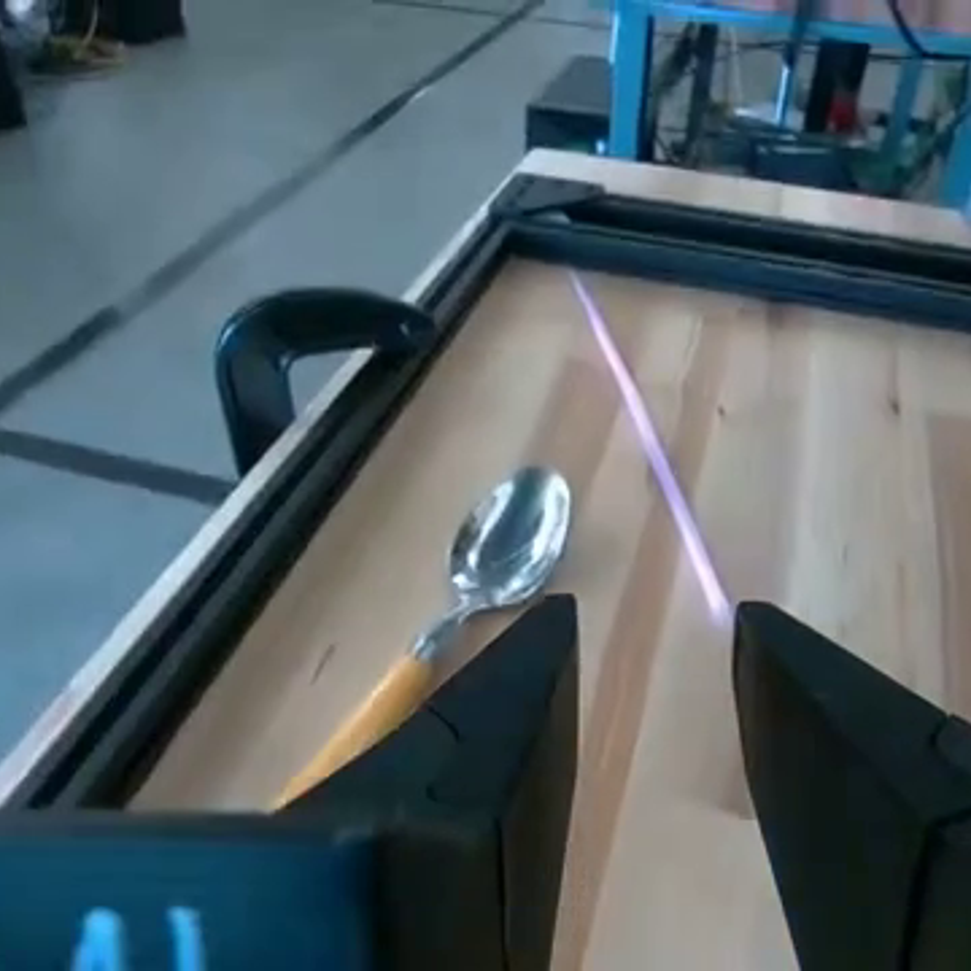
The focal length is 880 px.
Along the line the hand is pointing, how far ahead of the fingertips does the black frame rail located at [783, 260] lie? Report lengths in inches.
Roughly 17.2 inches ahead of the tips.

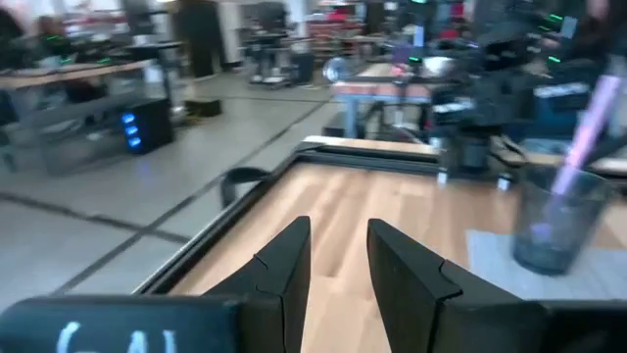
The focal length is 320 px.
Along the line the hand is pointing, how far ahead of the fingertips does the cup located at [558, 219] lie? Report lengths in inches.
Roughly 8.5 inches ahead of the tips.

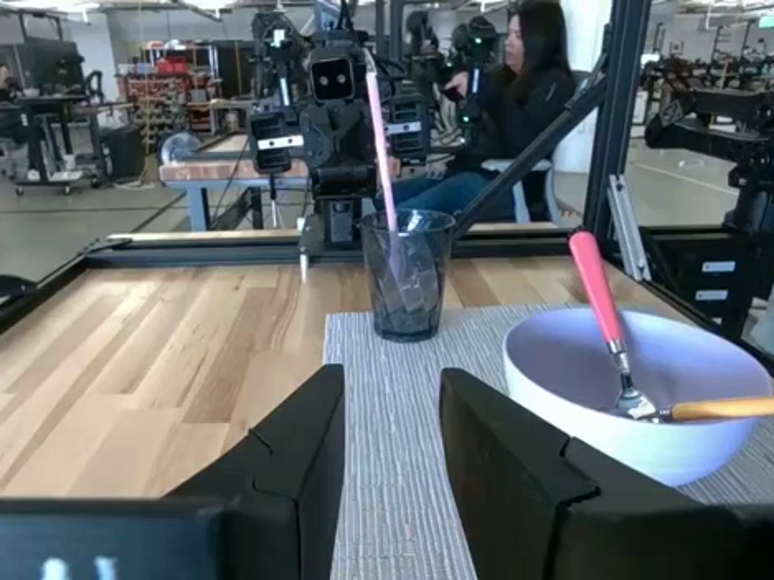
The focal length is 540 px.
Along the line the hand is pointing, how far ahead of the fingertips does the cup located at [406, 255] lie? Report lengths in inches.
Roughly 14.7 inches ahead of the tips.

